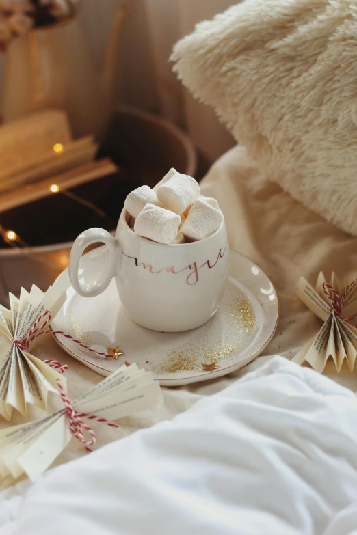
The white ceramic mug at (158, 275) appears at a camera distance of 63 cm.
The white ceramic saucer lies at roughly 66 cm from the camera.
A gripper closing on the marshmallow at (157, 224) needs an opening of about 3 cm.
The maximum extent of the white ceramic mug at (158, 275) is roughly 12 cm.
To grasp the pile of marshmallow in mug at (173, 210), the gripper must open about 8 cm.
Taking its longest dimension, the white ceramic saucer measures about 19 cm.
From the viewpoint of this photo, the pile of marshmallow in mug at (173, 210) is 64 cm away.
